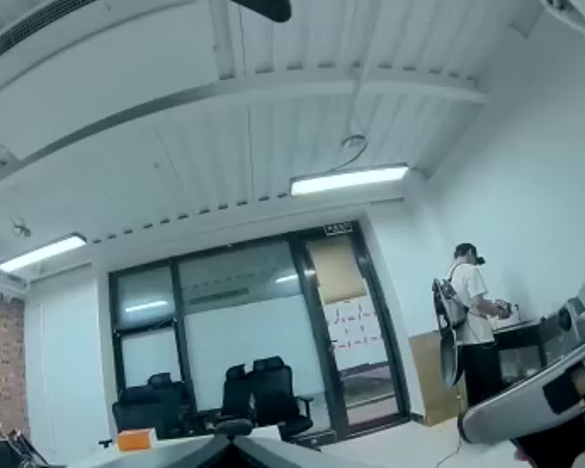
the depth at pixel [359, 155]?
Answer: 8.6 feet
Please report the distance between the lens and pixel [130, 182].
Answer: 7.5 feet
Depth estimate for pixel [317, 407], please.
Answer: 8.2 feet
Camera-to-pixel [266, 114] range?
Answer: 6.8 feet
